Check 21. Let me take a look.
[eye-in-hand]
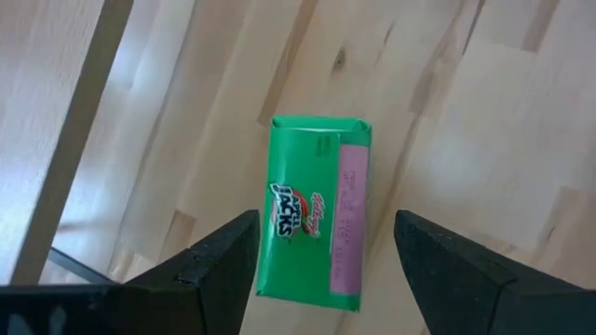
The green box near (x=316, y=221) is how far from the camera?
4.4 in
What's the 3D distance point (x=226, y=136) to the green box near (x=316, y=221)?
6.6 in
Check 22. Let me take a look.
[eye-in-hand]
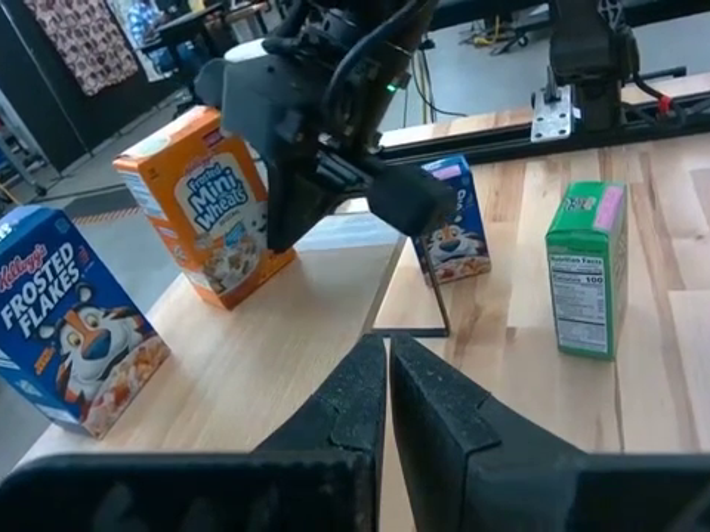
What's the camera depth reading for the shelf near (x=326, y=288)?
13.0 in
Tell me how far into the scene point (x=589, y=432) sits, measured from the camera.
13.6 in
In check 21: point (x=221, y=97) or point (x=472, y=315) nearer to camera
point (x=472, y=315)
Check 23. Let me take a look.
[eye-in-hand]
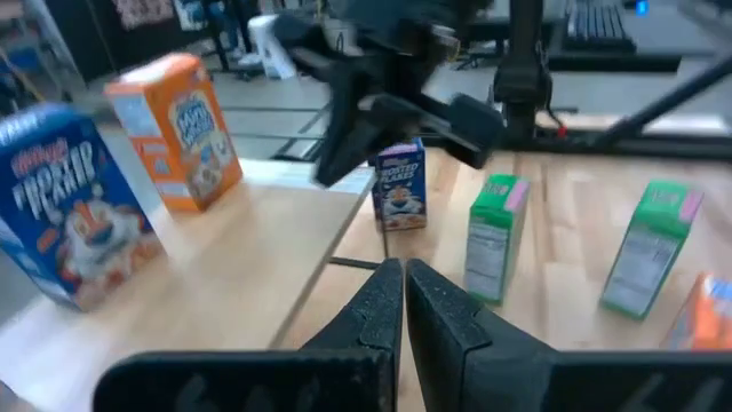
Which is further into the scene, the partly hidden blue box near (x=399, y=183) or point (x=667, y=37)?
point (x=667, y=37)
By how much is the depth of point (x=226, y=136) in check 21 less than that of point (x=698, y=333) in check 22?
4.8 in
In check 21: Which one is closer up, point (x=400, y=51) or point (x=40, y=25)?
point (x=40, y=25)
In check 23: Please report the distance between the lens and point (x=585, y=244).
18.4 in
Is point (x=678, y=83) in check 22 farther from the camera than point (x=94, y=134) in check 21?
yes
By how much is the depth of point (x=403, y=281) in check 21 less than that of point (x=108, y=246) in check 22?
111.8 in
